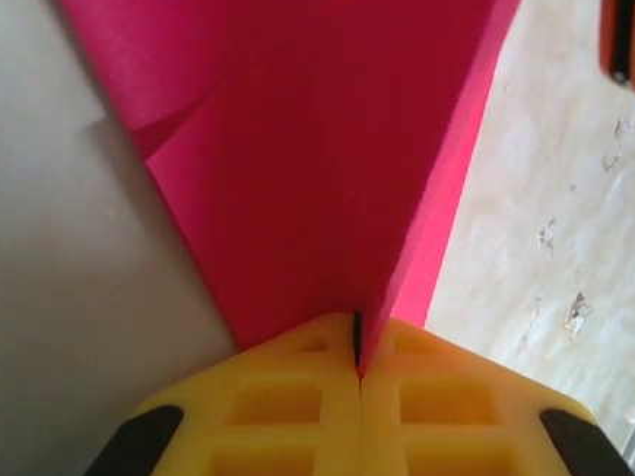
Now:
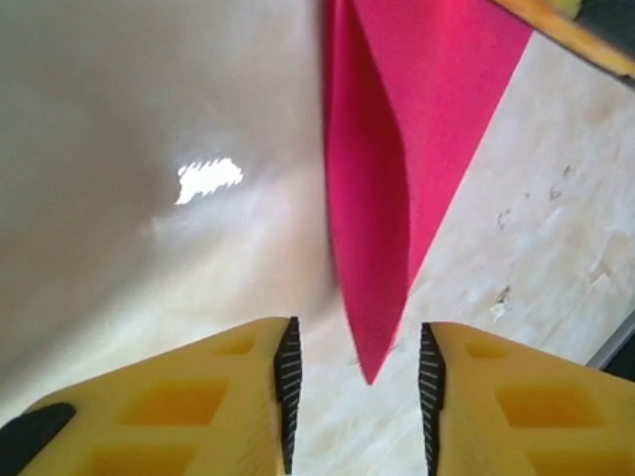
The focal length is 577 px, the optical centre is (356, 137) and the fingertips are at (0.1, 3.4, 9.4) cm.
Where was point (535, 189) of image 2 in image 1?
[580, 175]
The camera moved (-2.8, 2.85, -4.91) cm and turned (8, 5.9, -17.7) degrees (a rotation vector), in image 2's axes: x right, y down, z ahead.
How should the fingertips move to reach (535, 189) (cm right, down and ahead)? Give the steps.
In image 1: (580, 175)
Lens distortion: small
With the camera's turn undone = (580, 175) rotated by (-8, -5.9, 17.7) degrees = (486, 311)
Shift in y = 311 − 189 = 122 px
Pixels from centre = 311 − 137 = 174 px
Depth = (focal length × move down − pixels from centre × move ahead) ÷ shift = (577 × 2.85 − 174 × (-4.91)) ÷ 122 = (1644.45 − (-854.34)) ÷ 122 = 2498.79 ÷ 122 = 20.5 cm
Right of the camera = (x − centre x) × depth ÷ focal length = (535 − 356) × 20.5 ÷ 577 = 6.4 cm
Down from the camera = (y − centre y) × depth ÷ focal length = (189 − 137) × 20.5 ÷ 577 = 1.8 cm
From the fingertips = (right, down, depth) − fingertips = (6.4, 1.8, 20.5) − (0.1, 3.4, 9.4) = (6.3, -1.6, 11.1) cm
Would the fingertips close on that exact spot? no
